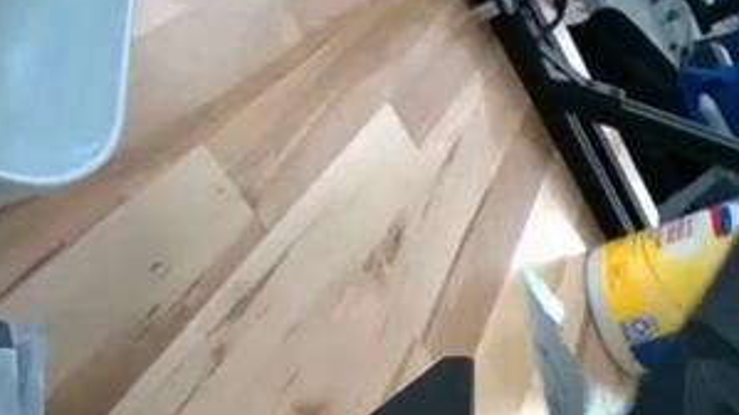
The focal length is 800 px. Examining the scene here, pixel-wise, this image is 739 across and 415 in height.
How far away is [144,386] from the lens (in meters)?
0.271

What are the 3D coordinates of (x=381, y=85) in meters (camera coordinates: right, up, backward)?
(0.008, 0.065, -0.441)

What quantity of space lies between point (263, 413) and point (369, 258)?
0.339 ft

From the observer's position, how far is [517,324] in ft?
1.548

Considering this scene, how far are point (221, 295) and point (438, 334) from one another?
5.39 inches

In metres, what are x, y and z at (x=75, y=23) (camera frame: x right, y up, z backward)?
(-0.070, 0.044, -0.213)

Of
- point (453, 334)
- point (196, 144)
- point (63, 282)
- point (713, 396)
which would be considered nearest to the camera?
point (713, 396)

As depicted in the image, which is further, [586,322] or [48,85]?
[586,322]

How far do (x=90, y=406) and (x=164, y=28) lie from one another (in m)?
0.150

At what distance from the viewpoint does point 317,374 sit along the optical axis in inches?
13.03

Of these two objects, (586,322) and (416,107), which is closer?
(416,107)

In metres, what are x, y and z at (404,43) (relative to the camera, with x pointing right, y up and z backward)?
(0.022, 0.094, -0.472)

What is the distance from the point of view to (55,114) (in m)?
0.199

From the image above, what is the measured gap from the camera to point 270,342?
0.318 m

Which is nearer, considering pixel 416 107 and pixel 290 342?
pixel 290 342

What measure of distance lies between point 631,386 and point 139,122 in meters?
0.412

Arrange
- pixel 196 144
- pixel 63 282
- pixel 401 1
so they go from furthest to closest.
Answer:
pixel 401 1 > pixel 196 144 > pixel 63 282

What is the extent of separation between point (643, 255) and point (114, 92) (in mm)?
434

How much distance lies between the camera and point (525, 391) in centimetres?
45.5

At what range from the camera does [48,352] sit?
0.251 metres

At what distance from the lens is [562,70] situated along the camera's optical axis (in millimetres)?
587

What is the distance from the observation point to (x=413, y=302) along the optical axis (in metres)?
0.398

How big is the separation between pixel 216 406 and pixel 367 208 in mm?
136
